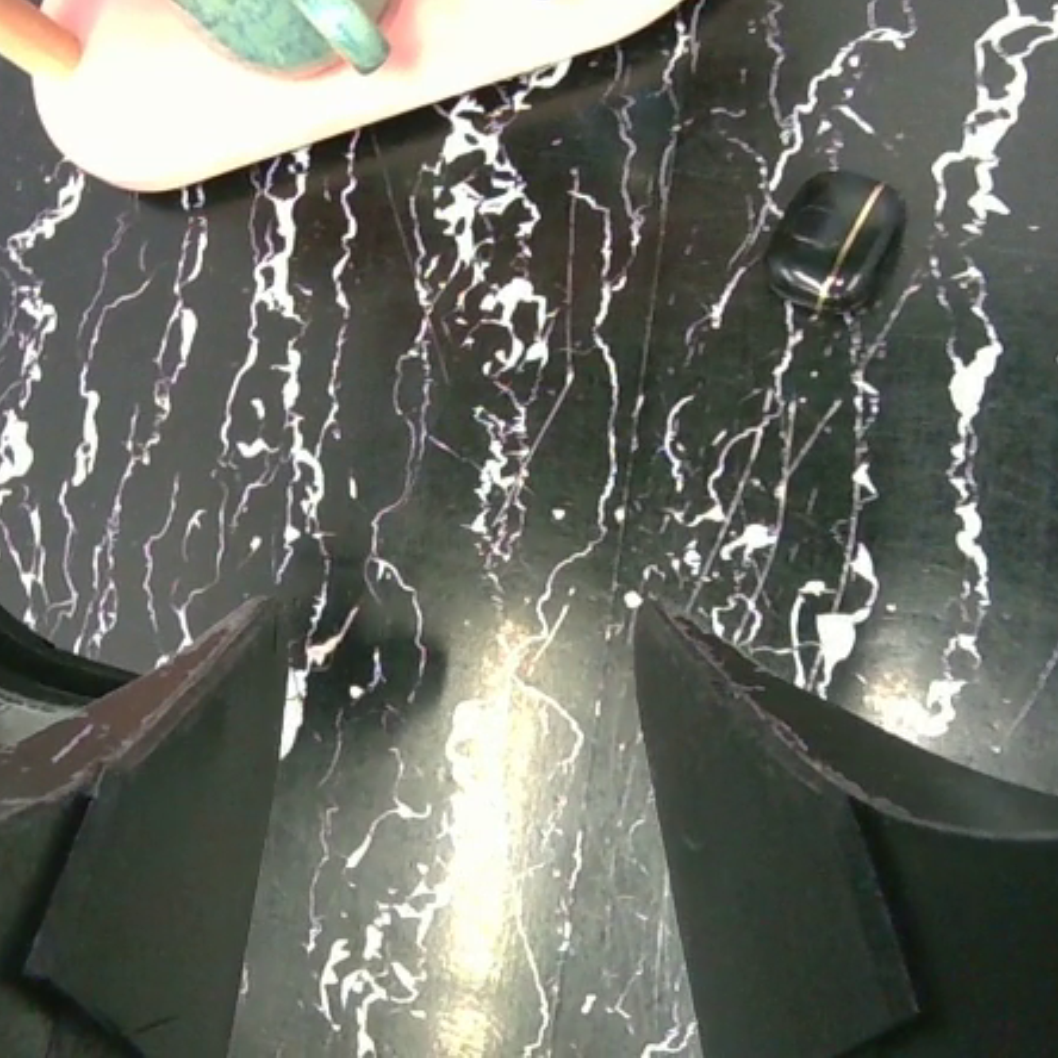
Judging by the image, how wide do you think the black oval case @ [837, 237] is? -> about 4.5 centimeters
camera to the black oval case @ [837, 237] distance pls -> about 35.6 centimeters
